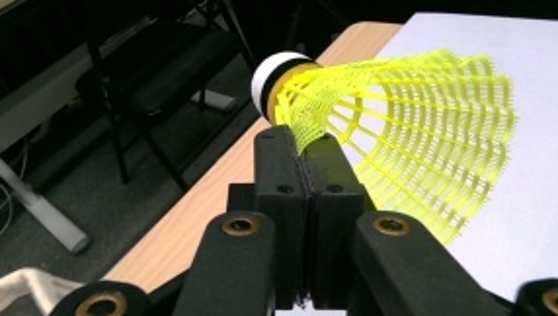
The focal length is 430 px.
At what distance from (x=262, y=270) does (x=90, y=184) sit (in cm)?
172.1

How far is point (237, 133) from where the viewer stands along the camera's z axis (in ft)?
5.274

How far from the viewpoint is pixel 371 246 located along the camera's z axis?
0.069m

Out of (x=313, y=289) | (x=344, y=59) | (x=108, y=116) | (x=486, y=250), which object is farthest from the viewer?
(x=108, y=116)

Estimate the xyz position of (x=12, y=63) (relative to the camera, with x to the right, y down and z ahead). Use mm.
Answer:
(-965, -343, 1493)

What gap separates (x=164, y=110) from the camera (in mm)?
1117

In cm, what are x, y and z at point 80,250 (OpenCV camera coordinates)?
(-65.7, 30.7, 137.3)

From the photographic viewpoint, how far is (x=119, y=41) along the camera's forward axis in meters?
1.382

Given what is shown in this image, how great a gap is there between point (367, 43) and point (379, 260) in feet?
1.924

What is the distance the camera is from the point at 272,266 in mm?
65

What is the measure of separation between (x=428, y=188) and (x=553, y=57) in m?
0.439

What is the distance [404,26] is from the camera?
58.4 centimetres

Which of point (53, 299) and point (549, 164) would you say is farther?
point (549, 164)

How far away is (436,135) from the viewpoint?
0.128 metres

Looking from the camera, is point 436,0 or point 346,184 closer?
point 346,184

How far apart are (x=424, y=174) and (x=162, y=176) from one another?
4.879 feet

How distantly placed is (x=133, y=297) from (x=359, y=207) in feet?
0.145

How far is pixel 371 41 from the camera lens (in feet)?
2.022

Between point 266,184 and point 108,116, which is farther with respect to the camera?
point 108,116

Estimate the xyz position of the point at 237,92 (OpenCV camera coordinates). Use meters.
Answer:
(-0.180, -0.277, 1.799)

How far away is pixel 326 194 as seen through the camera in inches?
3.23

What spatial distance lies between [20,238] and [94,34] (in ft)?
3.156

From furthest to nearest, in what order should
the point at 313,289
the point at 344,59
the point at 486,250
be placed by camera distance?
the point at 344,59
the point at 486,250
the point at 313,289
